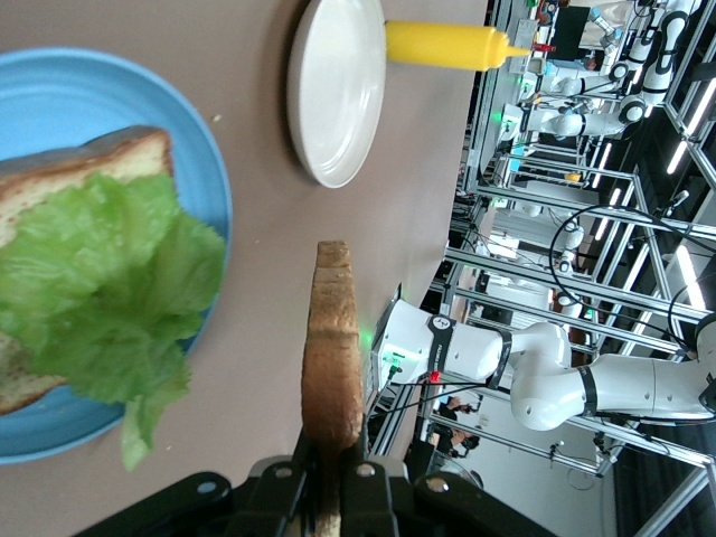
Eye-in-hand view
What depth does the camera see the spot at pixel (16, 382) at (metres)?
It's 0.199m away.
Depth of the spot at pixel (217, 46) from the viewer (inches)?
Roughly 11.6in.
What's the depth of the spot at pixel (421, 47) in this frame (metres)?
It's roughly 0.502m from the lens.
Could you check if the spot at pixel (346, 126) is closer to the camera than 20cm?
No
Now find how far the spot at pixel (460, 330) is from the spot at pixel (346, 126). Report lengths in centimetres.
Around 58.4cm, point to point.
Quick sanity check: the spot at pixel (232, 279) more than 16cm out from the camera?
Yes
